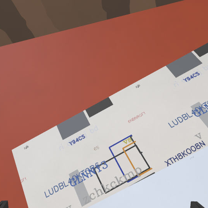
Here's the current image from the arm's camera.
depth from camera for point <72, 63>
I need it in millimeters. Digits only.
237
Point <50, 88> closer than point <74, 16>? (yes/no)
Yes
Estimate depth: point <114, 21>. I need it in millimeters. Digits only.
252
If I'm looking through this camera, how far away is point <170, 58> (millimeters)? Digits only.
216
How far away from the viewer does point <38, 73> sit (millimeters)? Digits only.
239
